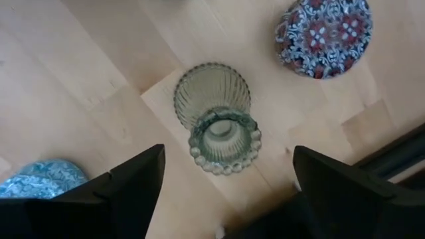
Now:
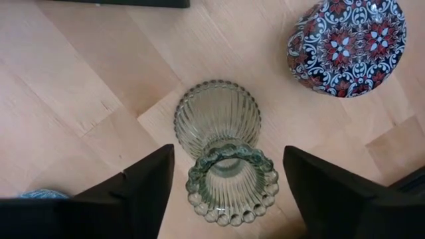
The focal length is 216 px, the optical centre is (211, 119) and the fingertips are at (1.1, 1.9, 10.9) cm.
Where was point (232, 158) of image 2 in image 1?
[225, 119]
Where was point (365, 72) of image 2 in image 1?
[338, 58]
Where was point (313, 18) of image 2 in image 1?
[295, 10]
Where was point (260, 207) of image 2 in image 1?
[247, 160]
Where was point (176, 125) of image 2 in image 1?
[175, 102]
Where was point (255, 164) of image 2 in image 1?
[244, 125]
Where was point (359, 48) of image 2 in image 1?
[333, 36]
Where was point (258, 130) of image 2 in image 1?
[248, 107]
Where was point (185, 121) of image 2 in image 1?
[185, 97]
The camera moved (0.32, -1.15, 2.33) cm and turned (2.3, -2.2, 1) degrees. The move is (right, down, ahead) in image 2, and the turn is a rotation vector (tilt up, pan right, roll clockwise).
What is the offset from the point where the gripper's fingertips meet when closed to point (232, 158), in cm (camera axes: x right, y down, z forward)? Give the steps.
In image 1: (225, 119)
Lens distortion: small
Corrected for the turn = (225, 119) rotated by (-2.3, 2.2, -1) degrees = (233, 127)
Disparity in y = 127 - 158 = -31 px
Pixels from centre = 127 - 119 = 8 px
Depth = (focal length * move down - pixels from centre * move ahead) / disparity = (216 * (-1.15) - 8 * 2.33) / (-31) = (-248.4 - 18.64) / (-31) = -267.04 / (-31) = 8.6 cm
Right of the camera = (x - centre x) * depth / focal length = (232 - 211) * 8.6 / 216 = 0.8 cm
Down from the camera = (y - centre y) * depth / focal length = (158 - 119) * 8.6 / 216 = 1.6 cm
Offset = (right, down, depth) - fingertips = (0.8, 1.6, 8.6) - (1.1, 1.9, 10.9) = (-0.3, -0.3, -2.3) cm
If I closed now, would that point be between the fingertips? maybe
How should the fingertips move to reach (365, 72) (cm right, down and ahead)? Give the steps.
In image 1: (338, 58)
Lens distortion: small, but there's too little parallax to triangulate reliably
Depth by eye: about 12.7 cm
Right of the camera = (x - centre x) * depth / focal length = (365 - 211) * 12.7 / 216 = 9.1 cm
Down from the camera = (y - centre y) * depth / focal length = (72 - 119) * 12.7 / 216 = -2.8 cm
Offset = (right, down, depth) - fingertips = (9.1, -2.8, 12.7) - (1.1, 1.9, 10.9) = (8.0, -4.7, 1.8) cm
If I closed now, would that point be between the fingertips? no
